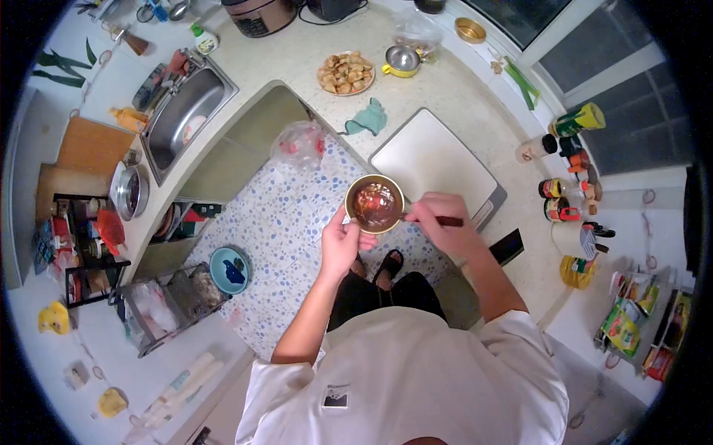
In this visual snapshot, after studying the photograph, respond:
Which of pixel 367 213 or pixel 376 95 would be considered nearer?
pixel 367 213

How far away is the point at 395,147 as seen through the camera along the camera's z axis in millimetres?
692

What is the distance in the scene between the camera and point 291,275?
148.7cm

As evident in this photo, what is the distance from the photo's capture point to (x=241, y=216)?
1.536m

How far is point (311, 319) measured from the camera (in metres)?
0.397

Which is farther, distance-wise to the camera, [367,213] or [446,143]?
[446,143]

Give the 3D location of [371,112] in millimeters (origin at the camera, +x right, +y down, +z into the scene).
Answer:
(66, -331, 670)

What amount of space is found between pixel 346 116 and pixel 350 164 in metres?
0.767

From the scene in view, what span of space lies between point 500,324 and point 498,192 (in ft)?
1.734

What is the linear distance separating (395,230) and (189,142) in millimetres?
1288

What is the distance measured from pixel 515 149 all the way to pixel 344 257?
0.736 meters

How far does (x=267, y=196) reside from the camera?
1.497 metres

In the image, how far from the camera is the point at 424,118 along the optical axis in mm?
687

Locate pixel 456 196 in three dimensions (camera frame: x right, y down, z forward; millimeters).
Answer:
(156, -30, 312)

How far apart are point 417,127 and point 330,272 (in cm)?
54.6

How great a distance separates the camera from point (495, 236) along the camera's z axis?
0.675 m

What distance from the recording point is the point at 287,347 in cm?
37.9

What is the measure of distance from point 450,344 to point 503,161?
66.3 cm

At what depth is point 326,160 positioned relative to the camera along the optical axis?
1512 millimetres

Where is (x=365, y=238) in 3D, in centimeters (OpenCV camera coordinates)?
(3.2, 4.2, 46.0)
